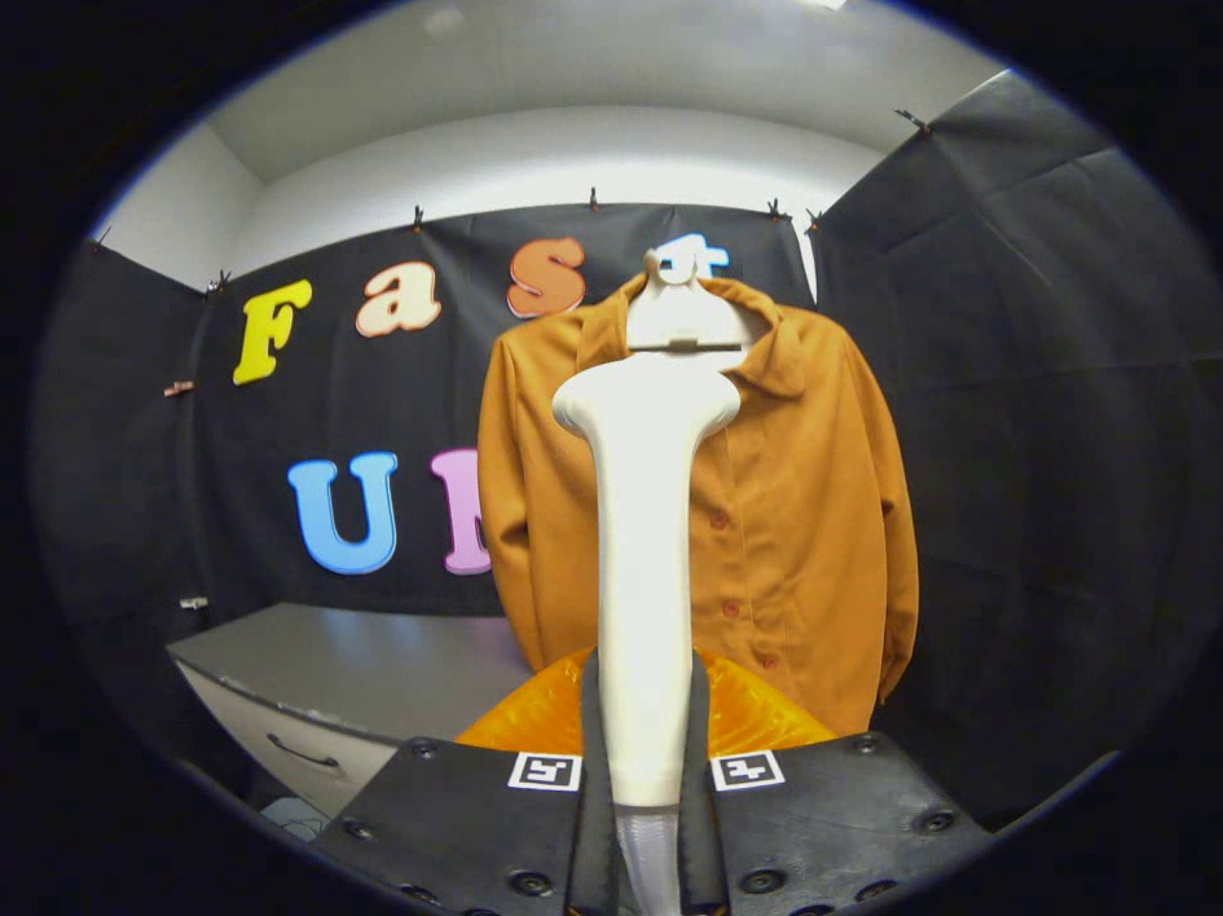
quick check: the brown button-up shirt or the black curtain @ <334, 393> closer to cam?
brown button-up shirt

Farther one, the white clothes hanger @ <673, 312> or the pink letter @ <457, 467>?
pink letter

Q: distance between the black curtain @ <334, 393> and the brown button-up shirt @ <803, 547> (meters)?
1.037

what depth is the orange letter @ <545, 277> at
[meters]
0.931

